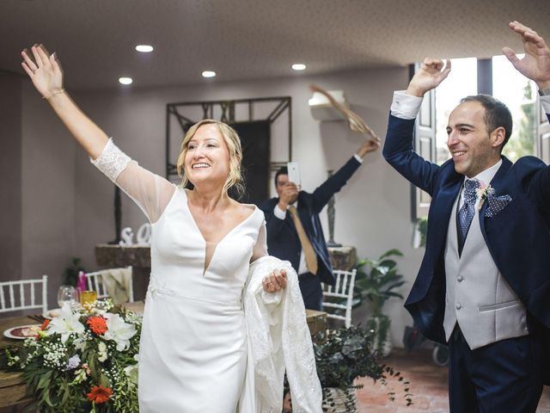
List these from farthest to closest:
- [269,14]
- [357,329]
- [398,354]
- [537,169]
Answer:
[398,354]
[269,14]
[357,329]
[537,169]

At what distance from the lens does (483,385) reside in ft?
6.60

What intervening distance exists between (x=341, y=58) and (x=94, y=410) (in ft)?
14.6

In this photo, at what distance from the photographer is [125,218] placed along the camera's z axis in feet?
24.4

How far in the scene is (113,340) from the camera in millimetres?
2479

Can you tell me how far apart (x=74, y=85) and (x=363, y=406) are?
4.99m

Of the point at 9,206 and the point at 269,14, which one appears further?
the point at 9,206

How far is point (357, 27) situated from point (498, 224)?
11.0 feet

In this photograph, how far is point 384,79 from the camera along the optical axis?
6.39 meters

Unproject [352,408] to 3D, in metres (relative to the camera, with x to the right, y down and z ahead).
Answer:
(0.35, 0.91, 2.88)

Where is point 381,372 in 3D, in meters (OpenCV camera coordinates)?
(0.49, 0.76, 2.92)

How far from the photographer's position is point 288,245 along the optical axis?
4395 millimetres

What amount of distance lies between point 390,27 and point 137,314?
3.14 meters

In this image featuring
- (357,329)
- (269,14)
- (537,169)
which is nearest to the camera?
(537,169)

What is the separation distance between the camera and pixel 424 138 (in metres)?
6.29

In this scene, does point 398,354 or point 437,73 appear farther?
point 398,354

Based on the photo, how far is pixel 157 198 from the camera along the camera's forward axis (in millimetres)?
1941

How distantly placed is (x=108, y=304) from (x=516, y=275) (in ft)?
5.52

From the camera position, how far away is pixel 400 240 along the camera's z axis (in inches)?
250

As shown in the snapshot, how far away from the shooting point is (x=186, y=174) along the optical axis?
80.1 inches

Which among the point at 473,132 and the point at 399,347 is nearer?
the point at 473,132

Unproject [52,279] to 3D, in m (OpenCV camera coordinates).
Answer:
(-2.54, 0.83, 7.30)

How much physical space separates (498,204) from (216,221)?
88cm
